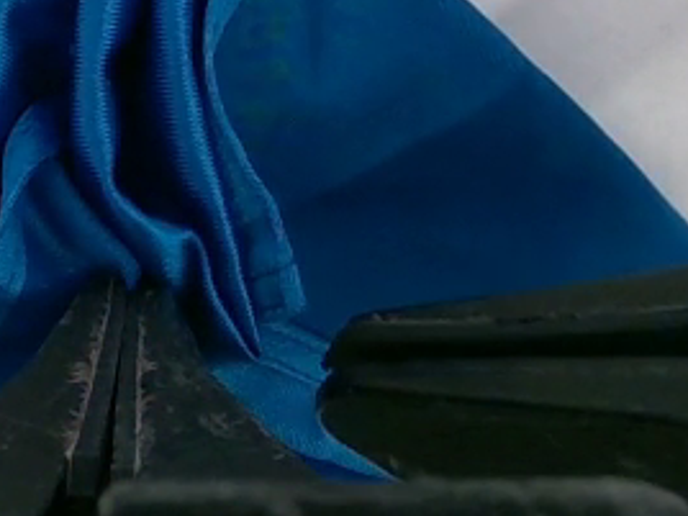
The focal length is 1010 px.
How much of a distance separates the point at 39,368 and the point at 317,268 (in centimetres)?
8.0

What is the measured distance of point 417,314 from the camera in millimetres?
138

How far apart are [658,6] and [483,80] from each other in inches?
2.30

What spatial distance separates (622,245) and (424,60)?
68 millimetres

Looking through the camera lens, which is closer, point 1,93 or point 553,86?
point 1,93

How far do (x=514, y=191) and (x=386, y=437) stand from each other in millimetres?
78

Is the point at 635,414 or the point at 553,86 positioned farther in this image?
the point at 553,86

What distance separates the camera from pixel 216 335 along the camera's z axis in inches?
5.84

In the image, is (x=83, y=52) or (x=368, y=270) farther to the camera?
(x=368, y=270)

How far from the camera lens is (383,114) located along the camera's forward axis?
6.83 inches

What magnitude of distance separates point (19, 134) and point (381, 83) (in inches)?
2.48

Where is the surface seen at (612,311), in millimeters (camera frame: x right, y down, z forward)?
(31, 6, 127)

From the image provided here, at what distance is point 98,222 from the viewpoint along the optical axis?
0.137m

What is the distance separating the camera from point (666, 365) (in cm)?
12.3

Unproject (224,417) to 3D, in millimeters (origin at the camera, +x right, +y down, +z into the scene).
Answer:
(-11, 15, 94)

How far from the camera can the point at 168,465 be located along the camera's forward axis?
0.267ft

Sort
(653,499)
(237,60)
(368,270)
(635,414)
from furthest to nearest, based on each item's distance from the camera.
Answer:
(368,270), (237,60), (635,414), (653,499)

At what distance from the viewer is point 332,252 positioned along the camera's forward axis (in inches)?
7.07

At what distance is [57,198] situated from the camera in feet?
0.444

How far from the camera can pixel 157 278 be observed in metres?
0.139

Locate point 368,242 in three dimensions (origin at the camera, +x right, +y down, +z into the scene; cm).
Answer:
(0.4, -0.3, 18.4)

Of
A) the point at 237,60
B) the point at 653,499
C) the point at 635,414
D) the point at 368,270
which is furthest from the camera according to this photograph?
the point at 368,270
